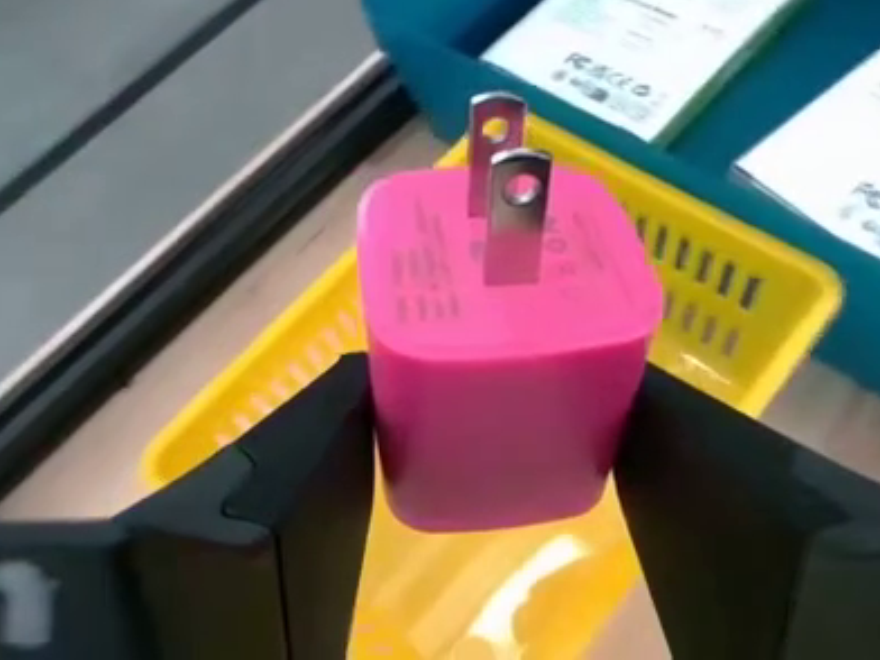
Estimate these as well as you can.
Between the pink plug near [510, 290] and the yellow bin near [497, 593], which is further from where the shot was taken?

The yellow bin.

